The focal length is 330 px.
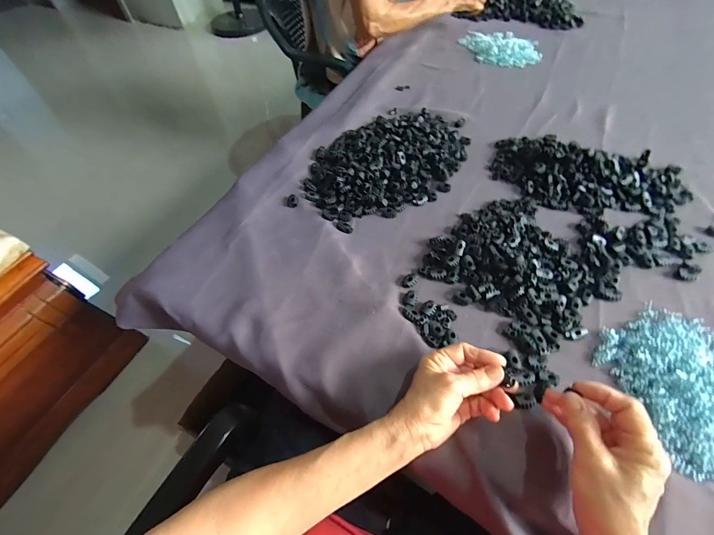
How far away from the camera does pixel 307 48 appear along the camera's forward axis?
973 mm

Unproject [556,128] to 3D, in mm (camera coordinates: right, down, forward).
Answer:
(383, -267, 627)

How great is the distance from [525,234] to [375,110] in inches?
16.97

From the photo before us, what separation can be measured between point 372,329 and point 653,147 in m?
0.623

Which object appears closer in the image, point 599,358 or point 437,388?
point 437,388

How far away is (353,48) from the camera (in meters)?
0.900

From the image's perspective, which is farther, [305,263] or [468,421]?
[305,263]

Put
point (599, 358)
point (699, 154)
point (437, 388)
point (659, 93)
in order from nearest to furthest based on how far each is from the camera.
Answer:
1. point (437, 388)
2. point (599, 358)
3. point (699, 154)
4. point (659, 93)

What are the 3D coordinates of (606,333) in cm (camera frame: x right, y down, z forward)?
(29.2, 7.8, 38.1)

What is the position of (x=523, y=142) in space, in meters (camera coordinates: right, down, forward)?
(0.297, -0.222, 0.580)

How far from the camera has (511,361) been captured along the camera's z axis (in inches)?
14.44

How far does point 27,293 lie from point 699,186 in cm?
126.1

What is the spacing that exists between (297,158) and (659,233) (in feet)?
1.899

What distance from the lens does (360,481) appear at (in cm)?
28.4

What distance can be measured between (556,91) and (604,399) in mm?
698

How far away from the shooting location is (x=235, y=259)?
0.470 m

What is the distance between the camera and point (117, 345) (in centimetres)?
93.2

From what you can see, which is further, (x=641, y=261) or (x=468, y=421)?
(x=641, y=261)

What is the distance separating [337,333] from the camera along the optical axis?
0.393 metres

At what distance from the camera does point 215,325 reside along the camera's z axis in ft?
1.366

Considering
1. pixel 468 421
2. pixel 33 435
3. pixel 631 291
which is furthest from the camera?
pixel 33 435

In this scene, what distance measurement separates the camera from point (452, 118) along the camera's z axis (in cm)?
66.7

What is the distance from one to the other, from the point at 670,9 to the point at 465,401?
1340 mm
